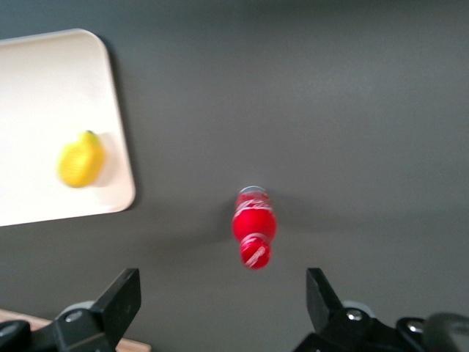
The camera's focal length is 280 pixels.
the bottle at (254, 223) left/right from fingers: 26 mm to the right.
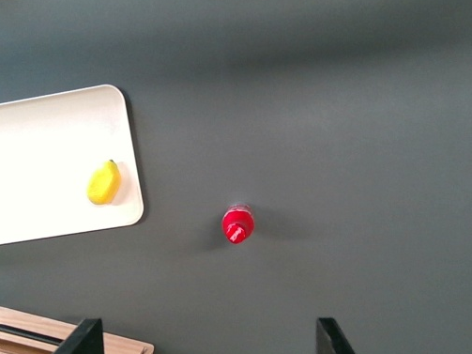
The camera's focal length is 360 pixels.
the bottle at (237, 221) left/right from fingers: 22 mm to the right.
